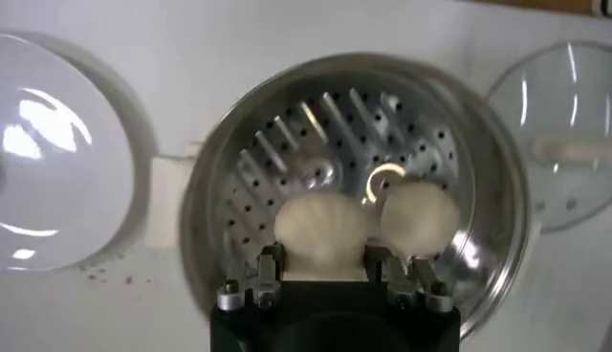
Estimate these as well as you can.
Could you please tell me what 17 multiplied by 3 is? It is 51.
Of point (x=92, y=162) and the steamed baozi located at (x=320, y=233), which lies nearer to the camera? steamed baozi located at (x=320, y=233)
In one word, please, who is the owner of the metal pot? Unknown
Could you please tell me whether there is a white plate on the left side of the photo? Yes, there is.
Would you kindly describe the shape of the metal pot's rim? The metal pot's rim is round.
